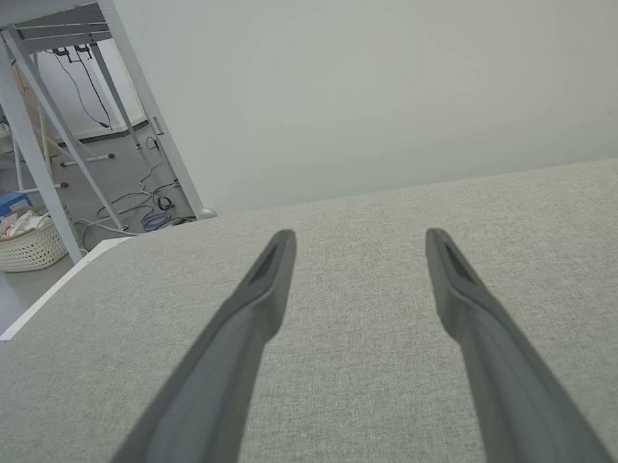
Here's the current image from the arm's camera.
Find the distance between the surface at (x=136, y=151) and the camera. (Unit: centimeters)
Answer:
~246.4 centimeters
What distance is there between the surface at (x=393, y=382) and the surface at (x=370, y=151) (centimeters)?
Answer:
~49.7 centimeters
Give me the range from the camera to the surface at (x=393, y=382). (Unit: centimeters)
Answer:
~20.3 centimeters
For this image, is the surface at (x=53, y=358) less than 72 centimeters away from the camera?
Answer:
Yes
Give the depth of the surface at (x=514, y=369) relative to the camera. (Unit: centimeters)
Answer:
~5.8 centimeters
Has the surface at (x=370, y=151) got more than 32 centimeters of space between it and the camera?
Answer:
Yes
